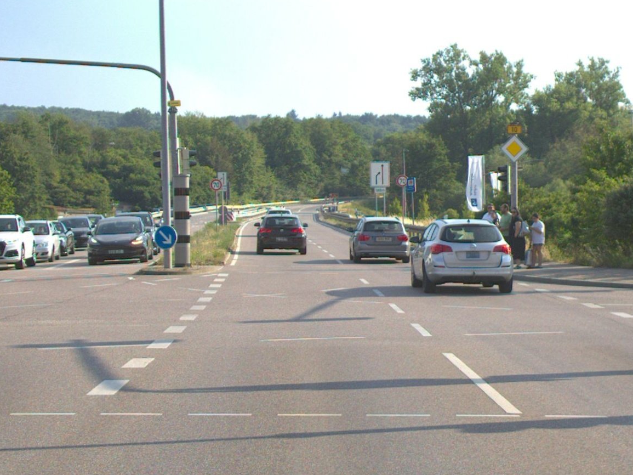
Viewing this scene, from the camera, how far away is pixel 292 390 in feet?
55.5

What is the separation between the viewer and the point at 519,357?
20.8 meters

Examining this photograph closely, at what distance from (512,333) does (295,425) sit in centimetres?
1115

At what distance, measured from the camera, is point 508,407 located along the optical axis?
50.3 feet

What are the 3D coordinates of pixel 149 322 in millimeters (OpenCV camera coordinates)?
(-2394, 1212, 26899)

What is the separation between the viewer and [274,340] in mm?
23437

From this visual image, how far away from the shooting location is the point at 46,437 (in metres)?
13.2

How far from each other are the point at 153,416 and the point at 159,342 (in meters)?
8.64

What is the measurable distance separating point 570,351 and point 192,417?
310 inches

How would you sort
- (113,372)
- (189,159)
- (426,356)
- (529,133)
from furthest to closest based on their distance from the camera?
(529,133), (189,159), (426,356), (113,372)

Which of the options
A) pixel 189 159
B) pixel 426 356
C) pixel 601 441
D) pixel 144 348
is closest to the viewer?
pixel 601 441

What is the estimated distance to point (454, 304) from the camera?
32.2 metres

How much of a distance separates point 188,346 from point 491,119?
3335 centimetres

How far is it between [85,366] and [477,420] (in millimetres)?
6134

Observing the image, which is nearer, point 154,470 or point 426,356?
point 154,470

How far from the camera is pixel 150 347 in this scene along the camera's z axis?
2218 cm

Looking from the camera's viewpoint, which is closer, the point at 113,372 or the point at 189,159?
the point at 113,372

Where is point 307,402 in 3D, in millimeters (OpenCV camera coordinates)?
(-72, 1377, 15783)

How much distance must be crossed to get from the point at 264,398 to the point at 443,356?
5081mm

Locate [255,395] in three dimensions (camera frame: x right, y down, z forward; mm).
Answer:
(-527, 1366, 16319)

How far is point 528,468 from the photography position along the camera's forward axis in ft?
38.1

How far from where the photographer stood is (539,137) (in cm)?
5398

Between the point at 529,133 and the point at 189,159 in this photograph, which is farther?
the point at 529,133
